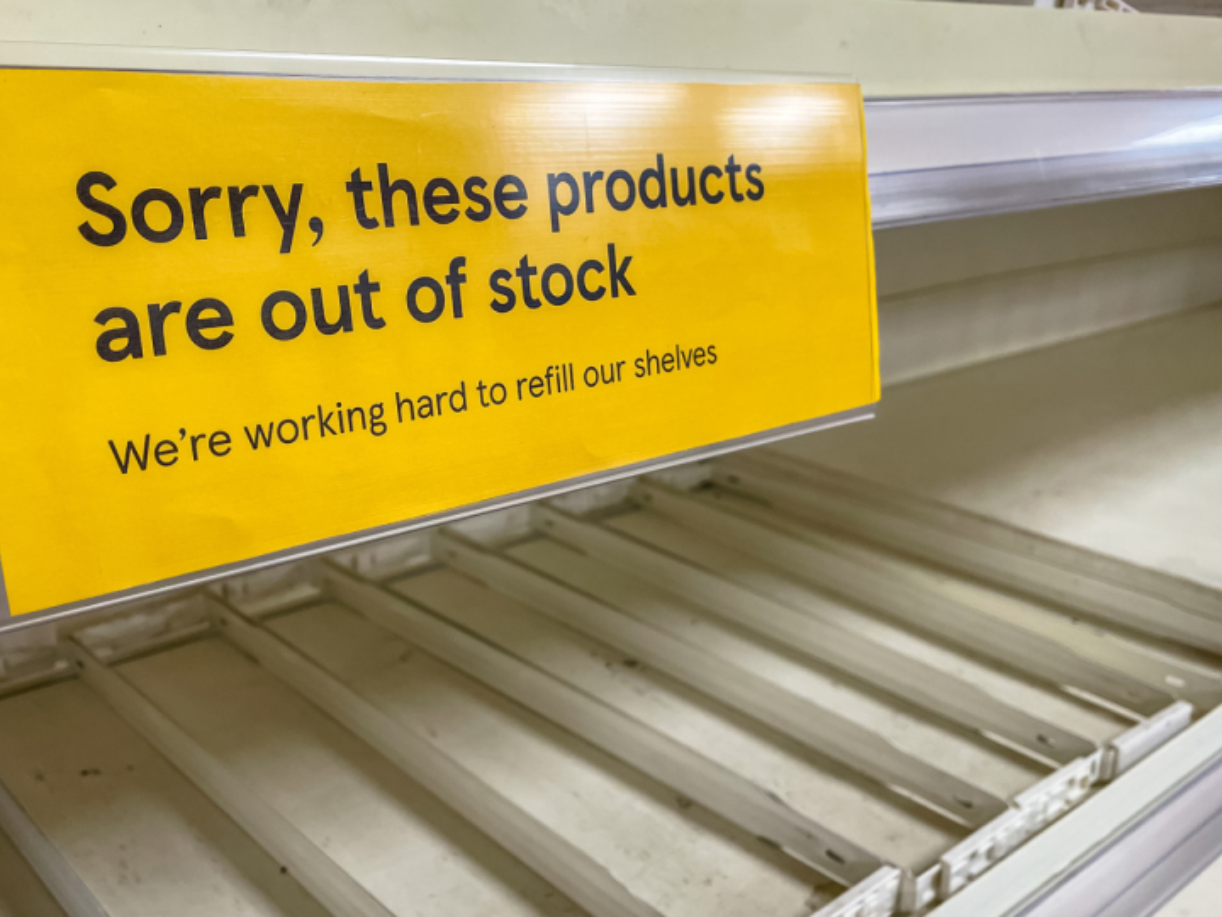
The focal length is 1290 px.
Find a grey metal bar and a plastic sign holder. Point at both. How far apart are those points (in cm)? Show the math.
Grey metal bar: at (730, 683), depth ≈ 43.9 cm
Plastic sign holder: at (355, 294), depth ≈ 25.8 cm
Gap across the image ≈ 14.7 cm
Depth gap = 43.9 - 25.8 = 18.1 cm
Straight-line distance = sqrt(gap across the image^2 + depth gap^2) = sqrt(14.7^2 + 18.1^2) = 23.3 cm
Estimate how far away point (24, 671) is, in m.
0.453
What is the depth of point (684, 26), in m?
0.395
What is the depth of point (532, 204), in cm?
28.1
